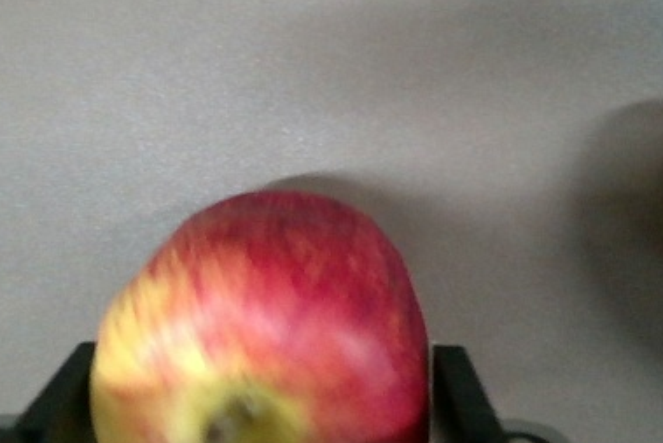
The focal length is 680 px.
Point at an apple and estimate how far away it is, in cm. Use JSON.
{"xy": [259, 373], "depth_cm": 11.8}
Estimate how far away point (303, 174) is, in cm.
18.3
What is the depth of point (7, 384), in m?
0.199
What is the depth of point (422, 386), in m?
0.130
